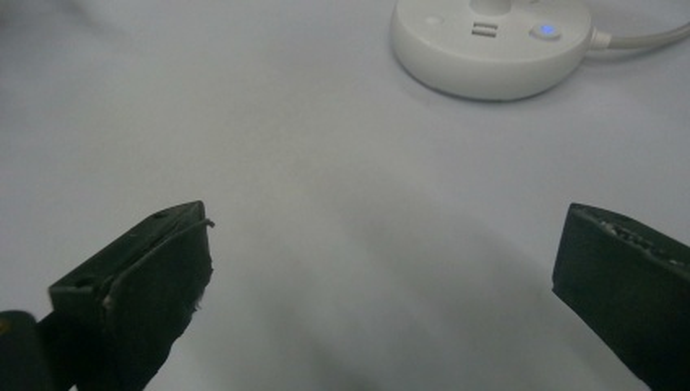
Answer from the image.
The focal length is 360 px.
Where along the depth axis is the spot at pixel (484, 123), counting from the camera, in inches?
8.0
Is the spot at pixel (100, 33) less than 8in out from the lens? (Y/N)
N.
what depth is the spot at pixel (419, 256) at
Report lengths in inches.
6.2
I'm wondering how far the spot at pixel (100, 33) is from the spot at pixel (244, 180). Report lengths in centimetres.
20.3
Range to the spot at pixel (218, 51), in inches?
10.0
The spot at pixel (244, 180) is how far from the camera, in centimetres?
18.6
